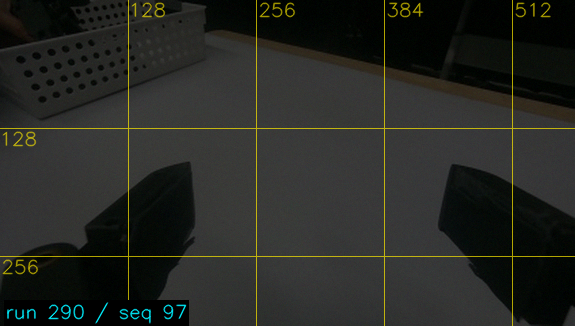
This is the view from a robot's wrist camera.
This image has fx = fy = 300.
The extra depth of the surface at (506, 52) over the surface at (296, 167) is 44 inches.
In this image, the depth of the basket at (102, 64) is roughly 15 inches.
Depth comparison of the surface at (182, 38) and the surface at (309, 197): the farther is the surface at (182, 38).
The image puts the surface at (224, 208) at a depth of 9 inches.
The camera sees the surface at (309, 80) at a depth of 17 inches.
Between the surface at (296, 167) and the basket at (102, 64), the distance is 12 inches.
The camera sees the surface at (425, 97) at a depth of 16 inches.
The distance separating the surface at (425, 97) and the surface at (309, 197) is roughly 10 inches.
